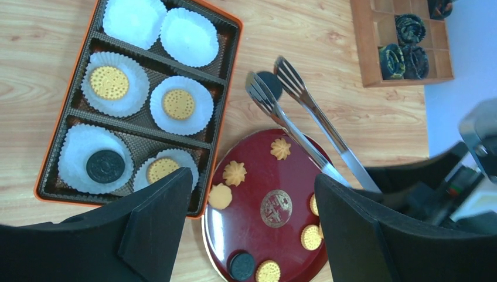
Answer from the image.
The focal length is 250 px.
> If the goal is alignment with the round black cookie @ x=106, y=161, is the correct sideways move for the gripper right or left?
left
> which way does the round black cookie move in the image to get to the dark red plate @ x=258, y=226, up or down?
down
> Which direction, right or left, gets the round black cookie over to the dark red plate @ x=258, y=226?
right
